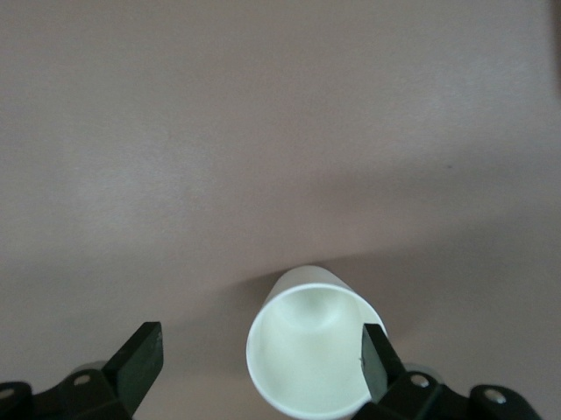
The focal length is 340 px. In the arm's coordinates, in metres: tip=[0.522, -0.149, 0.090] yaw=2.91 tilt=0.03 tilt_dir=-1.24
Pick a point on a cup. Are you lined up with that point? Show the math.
Cup: at (304, 339)
Spot straight below the gripper: (266, 318)
Gap right in the picture ≈ 0.023 m
Gap up in the picture ≈ -0.039 m
Picture right, in the arm's axes = (cos(yaw), sin(yaw)) = (cos(2.91), sin(2.91)) = (-0.973, 0.230)
Picture up, in the arm's axes = (-sin(yaw), cos(yaw)) = (-0.230, -0.973)
Move = gap right × picture right + gap up × picture up = 0.023 × (-0.973, 0.230) + (-0.039) × (-0.230, -0.973) = (-0.013, 0.043) m
Goal = tip + move = (0.522, -0.149) + (-0.013, 0.043) = (0.509, -0.106) m
Length of the move = √((-0.013)² + 0.043²) = 0.045 m
Lined up (within 0.02 m)? 0.045 ≥ 0.02, so no
